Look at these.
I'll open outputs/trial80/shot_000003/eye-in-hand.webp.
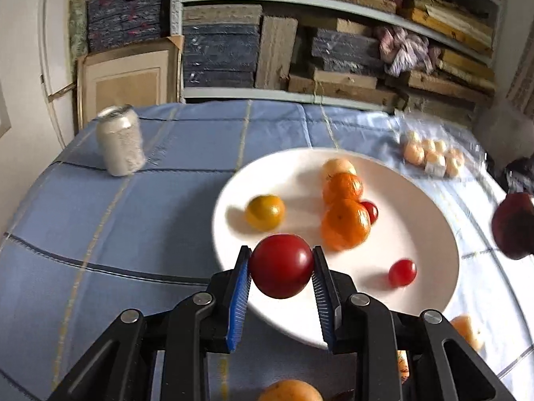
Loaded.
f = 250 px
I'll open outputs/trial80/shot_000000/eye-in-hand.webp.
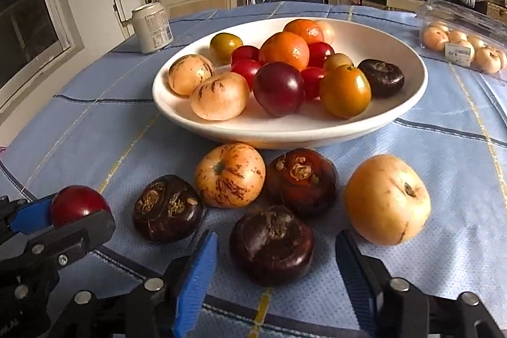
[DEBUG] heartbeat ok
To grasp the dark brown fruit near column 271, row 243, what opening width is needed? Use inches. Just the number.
1.6
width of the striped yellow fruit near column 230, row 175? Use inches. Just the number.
1.6
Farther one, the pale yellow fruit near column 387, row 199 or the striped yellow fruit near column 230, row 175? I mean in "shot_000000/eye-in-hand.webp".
striped yellow fruit
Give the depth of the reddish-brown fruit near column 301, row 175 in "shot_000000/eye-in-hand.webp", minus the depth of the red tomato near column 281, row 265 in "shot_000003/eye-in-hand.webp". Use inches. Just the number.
1.3
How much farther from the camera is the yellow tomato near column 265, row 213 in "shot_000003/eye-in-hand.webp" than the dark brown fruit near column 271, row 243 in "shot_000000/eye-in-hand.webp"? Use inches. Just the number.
4.4
